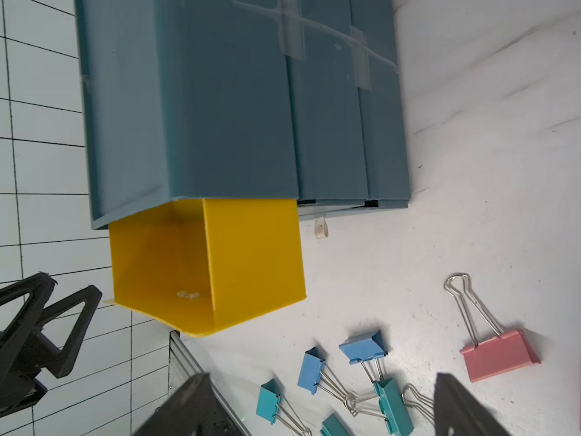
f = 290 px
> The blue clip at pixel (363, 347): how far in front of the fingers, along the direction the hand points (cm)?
16.6 centimetres
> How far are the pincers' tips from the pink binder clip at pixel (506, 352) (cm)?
20.4 centimetres
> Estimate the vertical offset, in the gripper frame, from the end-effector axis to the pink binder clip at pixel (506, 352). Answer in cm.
10.0 centimetres down
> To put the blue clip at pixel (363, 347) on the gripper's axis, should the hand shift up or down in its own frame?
down
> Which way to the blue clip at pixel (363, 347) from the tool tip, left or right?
right
